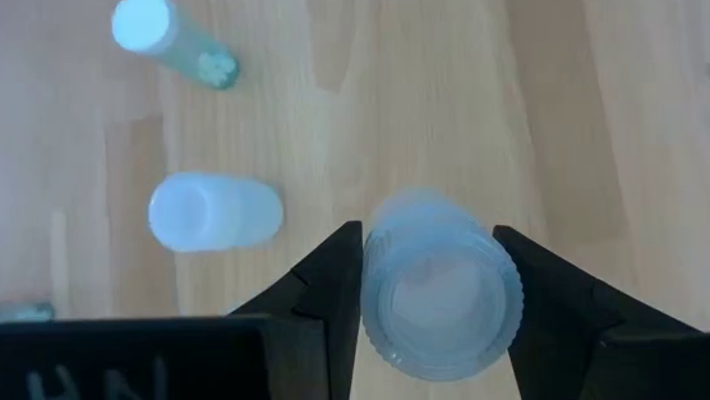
**Question:** Does the white-topped bottle at column 156, row 31 fit in 4.7 cm of space side to side?
**Answer:** Yes

**Question:** how long is the thing, the white-topped bottle at column 156, row 31
Use centimetres.
**Answer:** 6.3 cm

**Question:** I want to know how far the white-topped bottle at column 156, row 31 is from the camera. Use centimetres.
**Answer:** 16.8 cm

